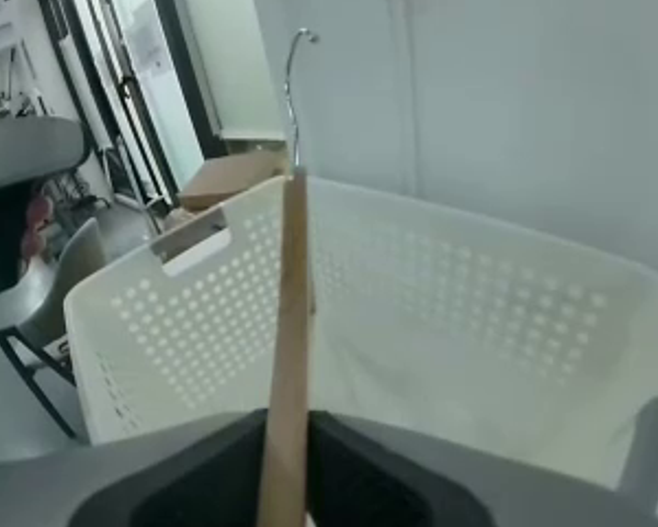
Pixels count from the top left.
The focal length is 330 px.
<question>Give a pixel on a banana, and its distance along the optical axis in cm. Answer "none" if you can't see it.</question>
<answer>none</answer>
<question>Depth check: which is nearer the camera, the point at (18, 218) or the point at (227, 143)?</question>
<answer>The point at (18, 218).</answer>
<question>The point at (461, 97) or the point at (128, 104): which one is farther away from the camera?</question>
<answer>The point at (128, 104).</answer>
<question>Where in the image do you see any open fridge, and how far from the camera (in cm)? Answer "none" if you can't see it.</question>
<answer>none</answer>
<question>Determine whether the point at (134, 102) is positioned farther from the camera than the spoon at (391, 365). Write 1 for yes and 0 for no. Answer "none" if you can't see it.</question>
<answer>none</answer>
<question>Give the pixel coordinates of any container. Answer "none" if you can't see it.</question>
<answer>(509, 323)</answer>
